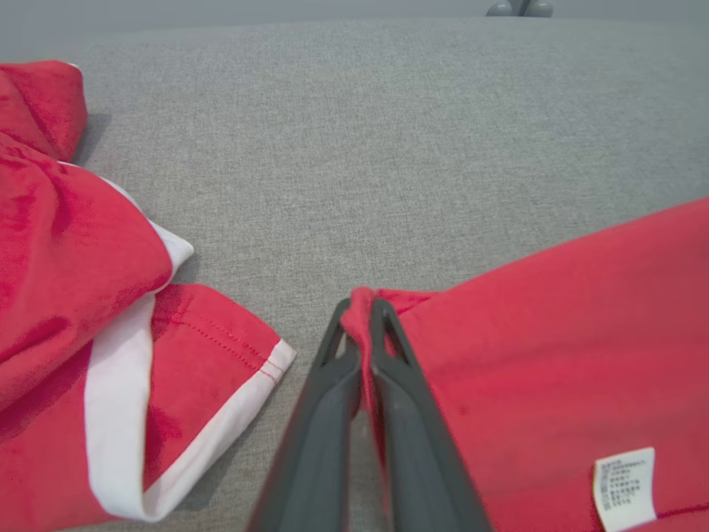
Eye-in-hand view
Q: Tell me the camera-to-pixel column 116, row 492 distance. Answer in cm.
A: 11.4 centimeters
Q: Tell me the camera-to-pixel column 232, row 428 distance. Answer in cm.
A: 13.5 centimeters
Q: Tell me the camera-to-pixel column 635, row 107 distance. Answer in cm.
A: 24.2 centimeters
